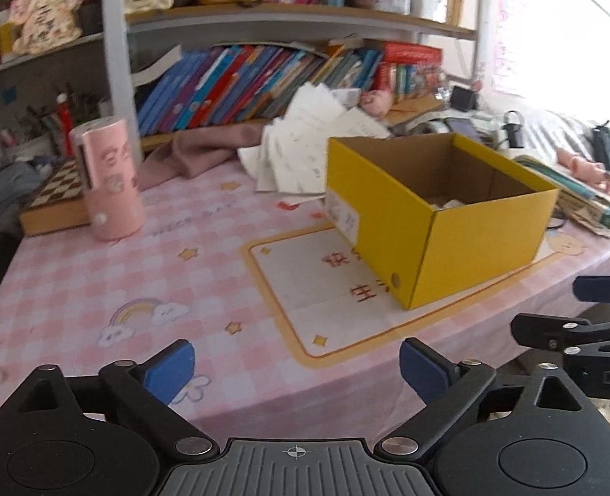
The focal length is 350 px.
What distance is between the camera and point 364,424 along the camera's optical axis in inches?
13.94

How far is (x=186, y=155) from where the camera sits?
0.644 metres

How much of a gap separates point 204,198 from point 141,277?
0.204m

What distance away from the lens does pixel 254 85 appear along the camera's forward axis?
2.503ft

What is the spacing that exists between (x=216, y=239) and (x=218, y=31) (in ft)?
2.219

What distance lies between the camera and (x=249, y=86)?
760 mm

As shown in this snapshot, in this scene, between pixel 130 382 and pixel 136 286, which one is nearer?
pixel 130 382

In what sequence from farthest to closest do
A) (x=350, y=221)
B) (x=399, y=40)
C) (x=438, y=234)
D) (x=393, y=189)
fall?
(x=399, y=40) → (x=350, y=221) → (x=393, y=189) → (x=438, y=234)

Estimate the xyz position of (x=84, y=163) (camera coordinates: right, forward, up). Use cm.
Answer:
(-28.0, 37.6, 11.1)

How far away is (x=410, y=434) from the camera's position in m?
0.063

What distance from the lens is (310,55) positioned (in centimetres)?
77.0

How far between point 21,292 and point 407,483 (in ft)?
1.612

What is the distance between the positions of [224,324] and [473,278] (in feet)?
0.914

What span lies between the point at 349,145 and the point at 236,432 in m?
0.364

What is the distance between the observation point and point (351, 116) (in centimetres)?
78.9

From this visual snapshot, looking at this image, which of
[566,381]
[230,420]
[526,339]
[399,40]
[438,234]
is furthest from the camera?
[399,40]

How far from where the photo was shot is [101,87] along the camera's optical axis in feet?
2.462

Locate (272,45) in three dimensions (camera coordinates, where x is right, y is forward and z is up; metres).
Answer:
(-0.074, 0.728, 0.478)

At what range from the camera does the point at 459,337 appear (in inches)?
13.07

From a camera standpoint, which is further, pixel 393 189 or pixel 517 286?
pixel 517 286

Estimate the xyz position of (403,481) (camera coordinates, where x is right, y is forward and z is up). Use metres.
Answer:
(0.017, 0.049, -0.040)

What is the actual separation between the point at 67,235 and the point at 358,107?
0.710 metres

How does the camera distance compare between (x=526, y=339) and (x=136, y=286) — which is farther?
(x=136, y=286)
